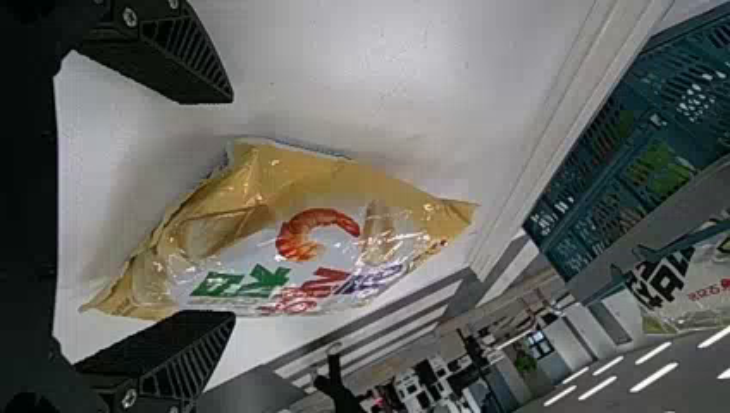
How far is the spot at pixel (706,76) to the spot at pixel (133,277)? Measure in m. ~0.45 m
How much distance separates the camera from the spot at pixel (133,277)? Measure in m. ~0.21 m
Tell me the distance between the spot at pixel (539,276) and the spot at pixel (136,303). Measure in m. ~7.29 m
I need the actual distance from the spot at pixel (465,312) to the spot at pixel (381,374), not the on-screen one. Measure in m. ~1.98 m
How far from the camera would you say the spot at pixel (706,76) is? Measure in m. ~0.31 m
